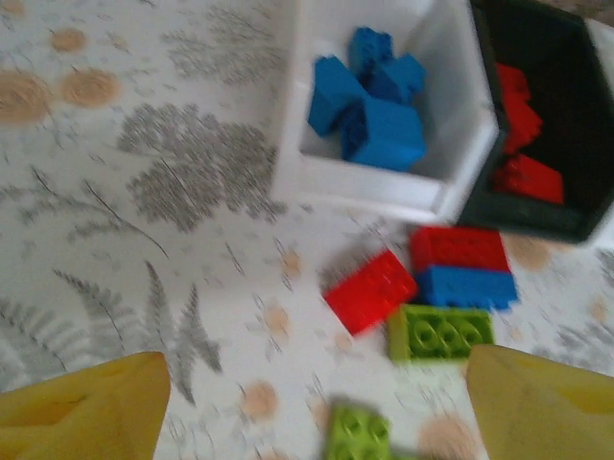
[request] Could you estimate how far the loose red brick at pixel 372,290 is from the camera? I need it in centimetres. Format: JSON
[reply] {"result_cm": 21.7}
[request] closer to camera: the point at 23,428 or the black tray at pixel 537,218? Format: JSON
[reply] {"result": "point at 23,428"}
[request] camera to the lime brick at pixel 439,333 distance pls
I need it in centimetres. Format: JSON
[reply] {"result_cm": 22.1}
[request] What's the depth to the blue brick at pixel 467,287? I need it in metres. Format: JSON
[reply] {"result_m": 0.226}
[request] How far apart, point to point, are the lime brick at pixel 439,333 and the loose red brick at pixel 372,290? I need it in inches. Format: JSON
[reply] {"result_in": 1.9}
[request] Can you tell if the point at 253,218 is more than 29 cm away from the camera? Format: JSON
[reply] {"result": false}
